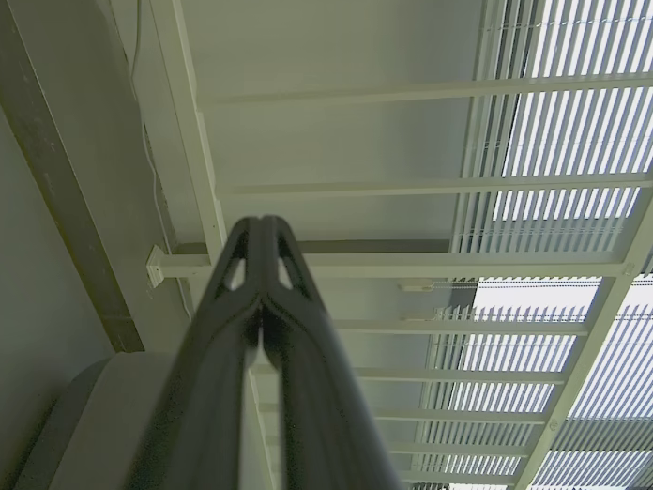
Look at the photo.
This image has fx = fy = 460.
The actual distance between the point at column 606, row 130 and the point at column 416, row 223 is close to 39 cm.
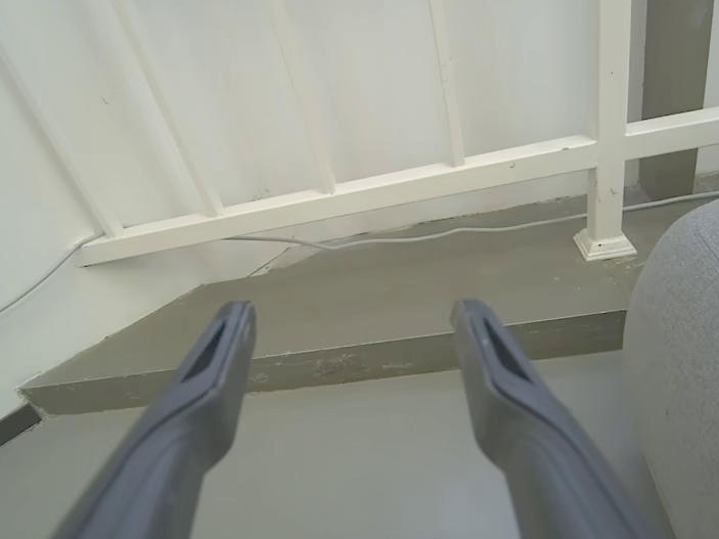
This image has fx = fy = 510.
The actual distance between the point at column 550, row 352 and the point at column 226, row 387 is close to 69 cm.
